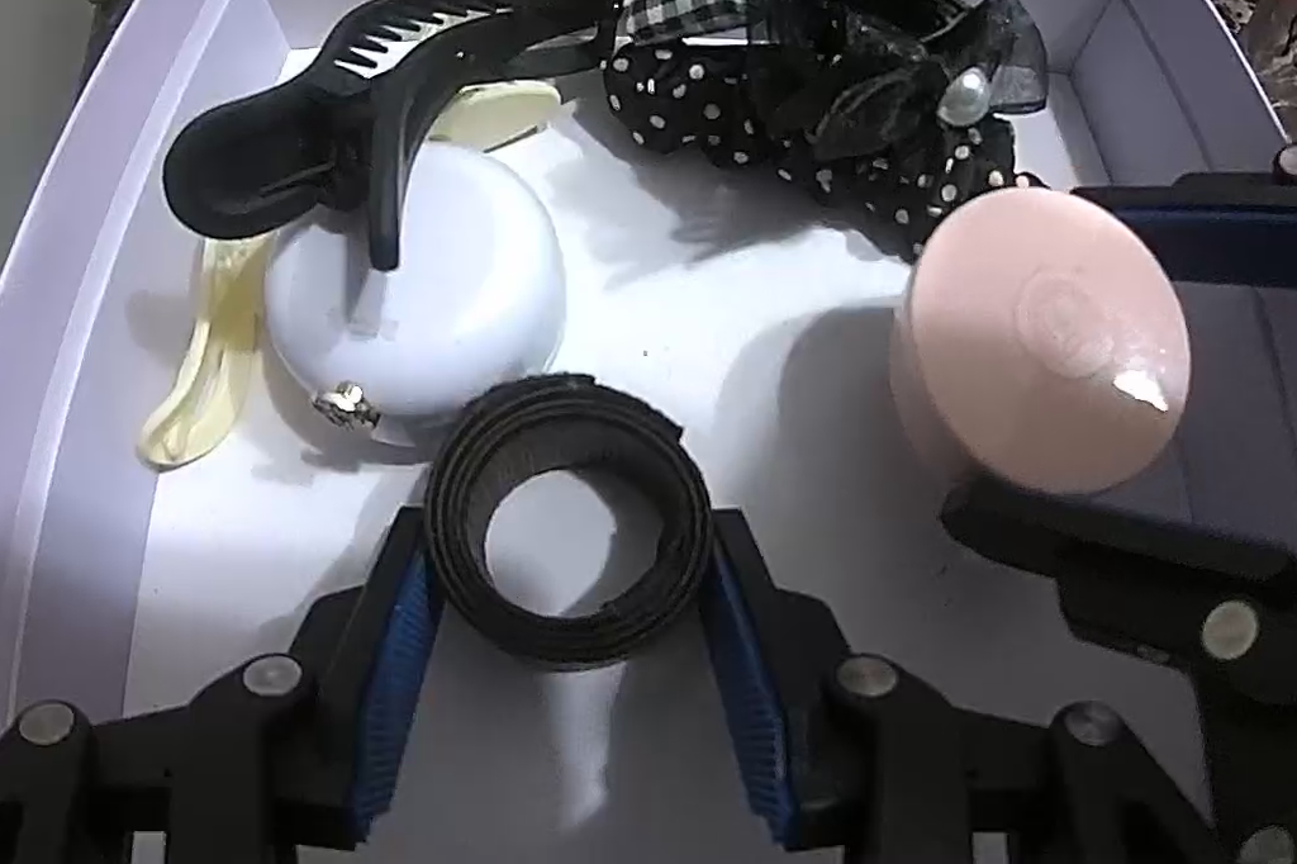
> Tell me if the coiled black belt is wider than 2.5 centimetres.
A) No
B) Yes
B
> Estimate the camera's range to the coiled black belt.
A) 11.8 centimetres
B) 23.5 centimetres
A
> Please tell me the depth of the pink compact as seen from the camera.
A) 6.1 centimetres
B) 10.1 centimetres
B
